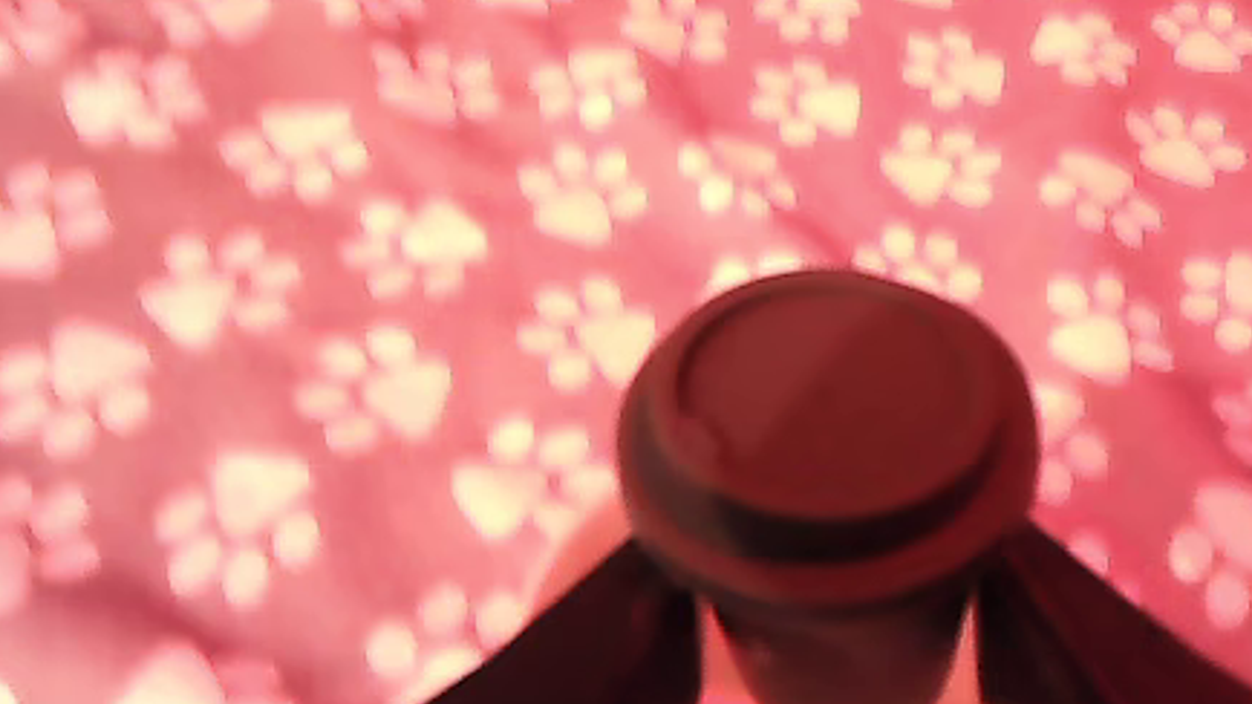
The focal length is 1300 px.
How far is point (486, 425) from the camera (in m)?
0.287
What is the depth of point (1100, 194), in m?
0.358
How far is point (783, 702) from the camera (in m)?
0.122
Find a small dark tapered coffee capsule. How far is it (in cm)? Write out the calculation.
Location: (823, 437)
Edges: (733, 644), (907, 289)
Apparent size = sqrt((907 - 733)^2 + (644 - 289)^2) = 395 px
True size ≈ 3.2 cm
Distance from the camera = focal length * true size / apparent size = 1300 * 3.2 / 395 = 10.5 cm
